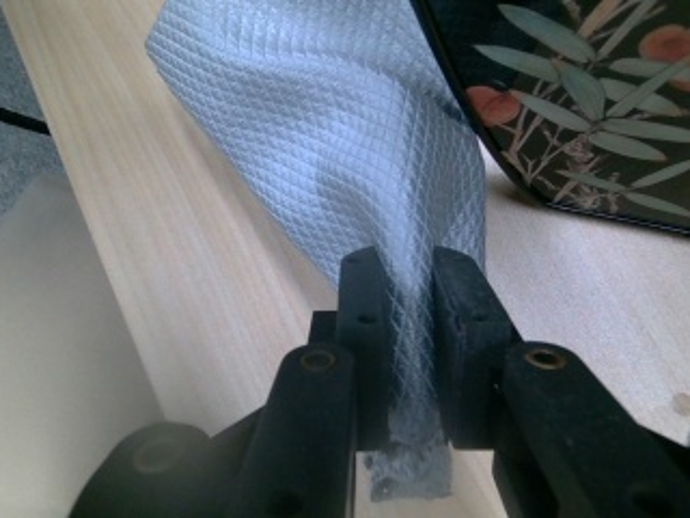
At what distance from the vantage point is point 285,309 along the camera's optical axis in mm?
160

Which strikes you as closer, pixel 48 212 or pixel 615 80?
pixel 615 80

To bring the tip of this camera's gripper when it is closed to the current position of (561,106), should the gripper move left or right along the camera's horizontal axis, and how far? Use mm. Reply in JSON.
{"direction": "right", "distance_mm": 34}

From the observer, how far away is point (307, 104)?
0.314ft

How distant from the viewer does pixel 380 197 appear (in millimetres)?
86

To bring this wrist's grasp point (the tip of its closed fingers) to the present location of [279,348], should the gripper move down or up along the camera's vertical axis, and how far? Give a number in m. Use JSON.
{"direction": "down", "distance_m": 0.024}

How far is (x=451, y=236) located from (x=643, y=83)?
1.82 inches

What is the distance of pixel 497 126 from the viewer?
3.86 inches

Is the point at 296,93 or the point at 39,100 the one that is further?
the point at 39,100

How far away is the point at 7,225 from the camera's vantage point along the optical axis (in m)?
0.273

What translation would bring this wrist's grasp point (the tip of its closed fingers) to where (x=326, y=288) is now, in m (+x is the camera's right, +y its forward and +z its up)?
(-0.019, 0.046, -0.003)

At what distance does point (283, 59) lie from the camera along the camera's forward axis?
9.6cm

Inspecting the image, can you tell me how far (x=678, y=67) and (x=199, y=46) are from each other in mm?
92

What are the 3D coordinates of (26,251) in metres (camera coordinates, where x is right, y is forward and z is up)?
(-0.177, 0.266, 0.004)

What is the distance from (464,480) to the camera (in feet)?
0.471

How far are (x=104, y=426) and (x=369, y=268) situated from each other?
20.7 centimetres

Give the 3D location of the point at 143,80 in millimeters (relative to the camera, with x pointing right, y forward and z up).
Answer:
(-77, 181, 68)

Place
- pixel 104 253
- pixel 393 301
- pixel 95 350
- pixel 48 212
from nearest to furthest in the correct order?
pixel 393 301 → pixel 104 253 → pixel 95 350 → pixel 48 212

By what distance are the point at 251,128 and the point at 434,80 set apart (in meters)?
0.040

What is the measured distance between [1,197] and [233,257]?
103.2 centimetres

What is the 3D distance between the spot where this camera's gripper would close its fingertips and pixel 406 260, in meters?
0.030

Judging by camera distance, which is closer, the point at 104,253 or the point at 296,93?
the point at 296,93

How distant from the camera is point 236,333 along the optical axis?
16.2 cm

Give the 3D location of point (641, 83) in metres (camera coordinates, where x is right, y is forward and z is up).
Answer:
(0.056, 0.087, 0.033)

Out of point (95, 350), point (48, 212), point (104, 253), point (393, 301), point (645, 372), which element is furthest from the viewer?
point (48, 212)

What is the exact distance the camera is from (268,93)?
97 mm
